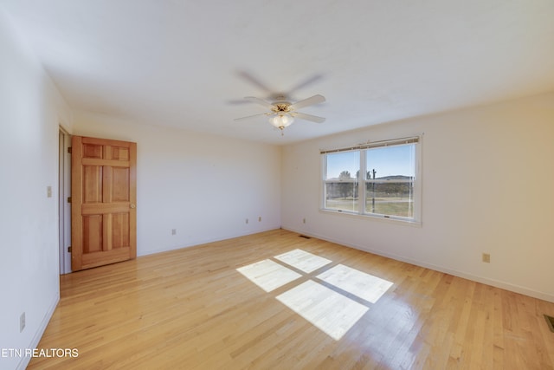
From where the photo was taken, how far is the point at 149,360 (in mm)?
1588

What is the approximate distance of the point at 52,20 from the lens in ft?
4.54

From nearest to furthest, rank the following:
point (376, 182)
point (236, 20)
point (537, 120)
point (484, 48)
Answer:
point (236, 20)
point (484, 48)
point (537, 120)
point (376, 182)

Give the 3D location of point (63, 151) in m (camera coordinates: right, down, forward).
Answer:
(-3.10, -0.49, 3.02)

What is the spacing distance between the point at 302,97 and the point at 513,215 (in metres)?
3.05

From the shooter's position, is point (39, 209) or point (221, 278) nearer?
point (39, 209)

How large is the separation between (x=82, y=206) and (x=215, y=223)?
2280 mm

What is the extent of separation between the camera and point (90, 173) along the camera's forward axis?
3.21 metres

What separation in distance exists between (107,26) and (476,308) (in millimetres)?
4248

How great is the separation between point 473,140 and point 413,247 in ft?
5.92

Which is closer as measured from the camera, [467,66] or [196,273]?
[467,66]

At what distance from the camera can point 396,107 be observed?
2.94m

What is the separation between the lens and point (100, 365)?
1545 millimetres

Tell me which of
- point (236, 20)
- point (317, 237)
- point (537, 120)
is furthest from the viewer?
point (317, 237)

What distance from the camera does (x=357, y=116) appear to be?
3326mm

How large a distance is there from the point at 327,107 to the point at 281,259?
2.57 m

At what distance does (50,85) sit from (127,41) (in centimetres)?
133

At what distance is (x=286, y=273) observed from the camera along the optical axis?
3100 millimetres

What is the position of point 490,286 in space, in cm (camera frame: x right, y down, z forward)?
(282, 134, 274)

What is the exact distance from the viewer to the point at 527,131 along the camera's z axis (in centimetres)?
253

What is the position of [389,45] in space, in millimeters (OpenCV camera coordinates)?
(878, -1092, 1625)

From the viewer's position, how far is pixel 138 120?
11.9 ft
